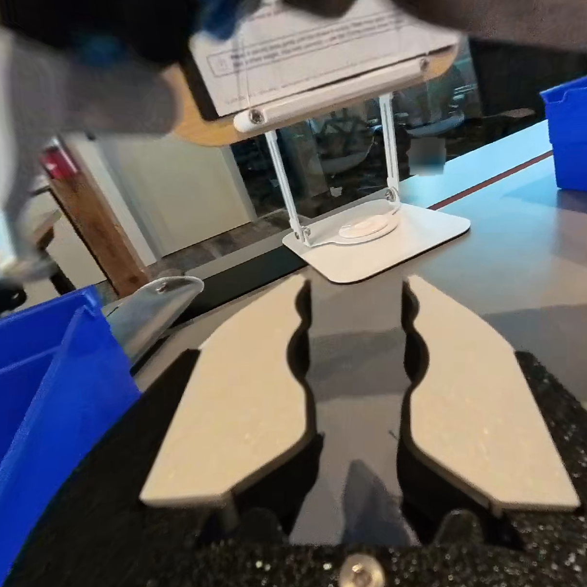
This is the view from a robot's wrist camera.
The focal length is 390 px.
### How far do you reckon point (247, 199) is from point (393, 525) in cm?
Looks like 393.1 cm.

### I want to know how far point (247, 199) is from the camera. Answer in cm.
393.6 cm from the camera.

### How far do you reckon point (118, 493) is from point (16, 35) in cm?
Roughly 11.1 cm.

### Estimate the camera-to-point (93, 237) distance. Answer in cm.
235.6 cm.

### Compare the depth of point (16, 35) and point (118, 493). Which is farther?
That would be point (16, 35).

